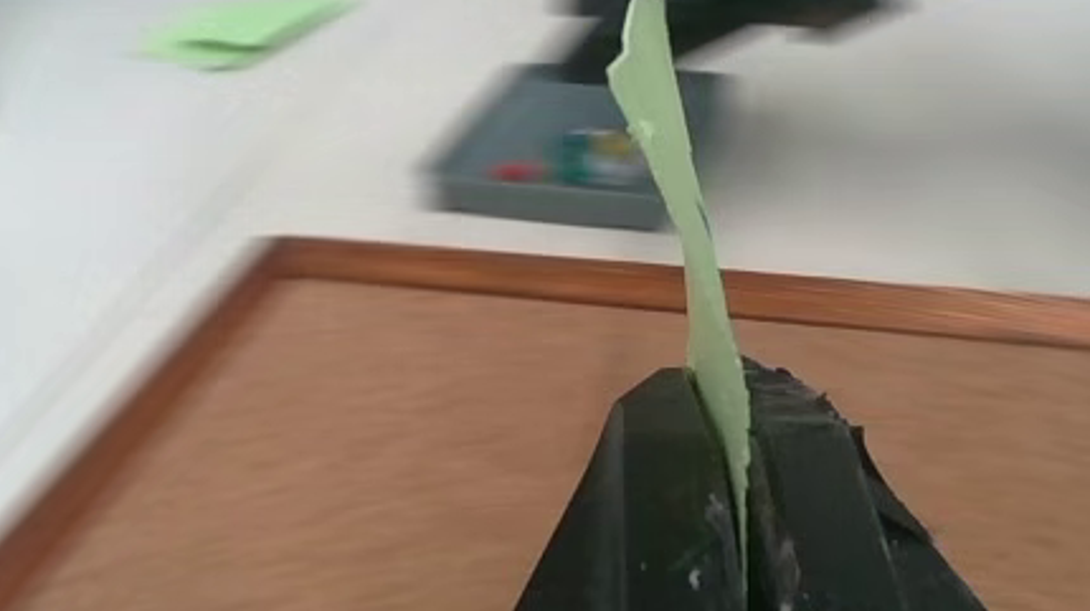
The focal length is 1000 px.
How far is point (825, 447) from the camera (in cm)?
7.3
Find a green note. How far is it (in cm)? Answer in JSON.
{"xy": [237, 34], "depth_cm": 50.7}
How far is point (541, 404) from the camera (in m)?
0.246
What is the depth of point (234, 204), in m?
0.370
